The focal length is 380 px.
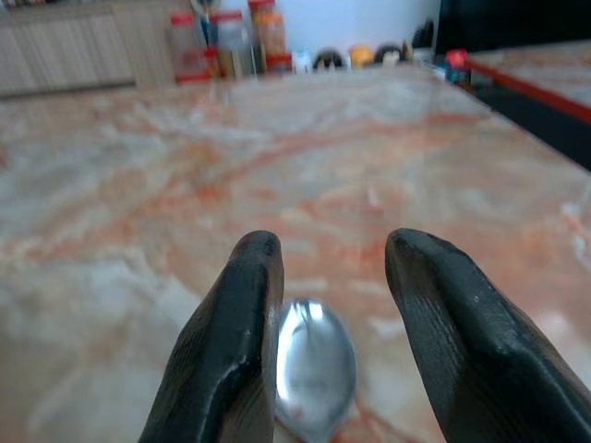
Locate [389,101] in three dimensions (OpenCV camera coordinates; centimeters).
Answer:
(13.5, -16.7, 53.7)

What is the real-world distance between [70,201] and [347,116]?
334mm

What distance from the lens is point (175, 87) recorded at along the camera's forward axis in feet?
2.483

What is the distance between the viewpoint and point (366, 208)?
0.286 meters

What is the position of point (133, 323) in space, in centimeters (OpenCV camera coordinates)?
(-9.0, 5.9, 20.5)

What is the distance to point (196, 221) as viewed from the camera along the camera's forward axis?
293 mm

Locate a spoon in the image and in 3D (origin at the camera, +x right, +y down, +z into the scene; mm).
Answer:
(316, 370), at (9, 64, 156)

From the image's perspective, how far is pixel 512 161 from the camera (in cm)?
33.3

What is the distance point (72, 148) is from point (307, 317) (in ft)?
1.490

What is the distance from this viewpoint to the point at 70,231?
301mm

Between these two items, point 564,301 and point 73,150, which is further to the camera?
point 73,150

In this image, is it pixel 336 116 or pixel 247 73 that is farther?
pixel 247 73

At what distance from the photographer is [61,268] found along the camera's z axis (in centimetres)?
25.8

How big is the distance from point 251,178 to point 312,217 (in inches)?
3.81

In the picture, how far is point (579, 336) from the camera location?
0.563 ft

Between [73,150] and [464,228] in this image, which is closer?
[464,228]

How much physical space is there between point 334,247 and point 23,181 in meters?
0.362

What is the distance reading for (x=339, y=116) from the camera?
1.617 feet
